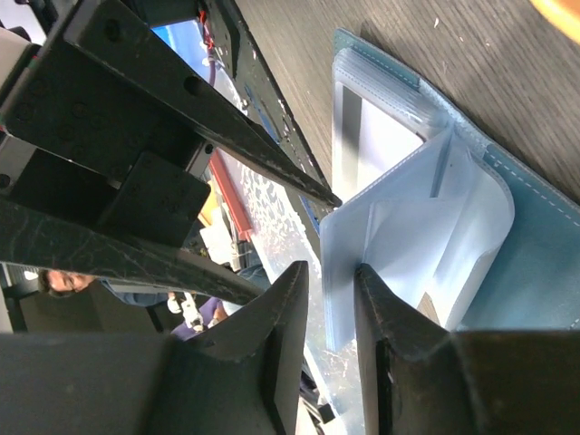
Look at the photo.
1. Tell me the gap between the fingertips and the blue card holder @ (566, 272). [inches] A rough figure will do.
3 in
